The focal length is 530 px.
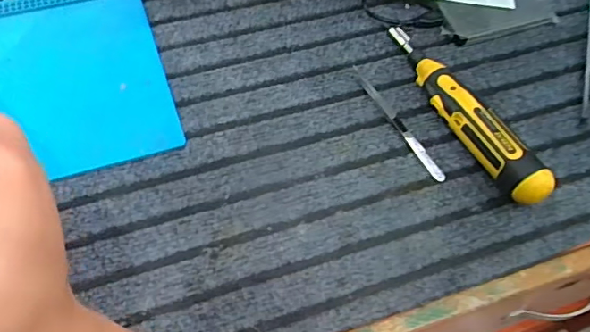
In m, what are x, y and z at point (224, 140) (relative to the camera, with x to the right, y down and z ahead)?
(-0.060, -0.022, 0.460)

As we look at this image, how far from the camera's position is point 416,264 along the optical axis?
1.346 feet

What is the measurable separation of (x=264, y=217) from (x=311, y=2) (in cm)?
25.3

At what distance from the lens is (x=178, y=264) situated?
0.402 m

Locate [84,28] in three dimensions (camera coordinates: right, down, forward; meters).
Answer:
(-0.205, -0.134, 0.519)

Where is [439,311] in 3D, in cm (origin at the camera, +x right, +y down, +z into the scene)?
(10.7, 10.8, 39.4)

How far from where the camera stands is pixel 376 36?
0.537 m

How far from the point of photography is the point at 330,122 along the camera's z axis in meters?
0.479

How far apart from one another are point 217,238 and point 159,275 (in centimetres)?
5.1

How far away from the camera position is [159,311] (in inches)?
15.05

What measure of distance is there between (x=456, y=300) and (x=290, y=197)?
15.0cm

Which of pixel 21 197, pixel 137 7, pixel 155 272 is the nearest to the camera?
pixel 21 197

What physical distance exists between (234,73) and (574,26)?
1.212 feet

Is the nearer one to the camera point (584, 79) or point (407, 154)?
point (407, 154)

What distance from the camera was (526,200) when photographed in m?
0.432

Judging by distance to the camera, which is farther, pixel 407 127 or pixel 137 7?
pixel 137 7

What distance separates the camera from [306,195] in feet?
1.439

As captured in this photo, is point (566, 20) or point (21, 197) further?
point (566, 20)

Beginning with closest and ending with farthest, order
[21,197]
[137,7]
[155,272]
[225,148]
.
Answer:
[21,197] → [155,272] → [225,148] → [137,7]

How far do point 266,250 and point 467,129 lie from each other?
0.199 metres

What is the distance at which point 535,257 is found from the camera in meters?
0.422

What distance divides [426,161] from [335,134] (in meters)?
0.082

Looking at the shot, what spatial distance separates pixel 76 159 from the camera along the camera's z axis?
1.449 feet
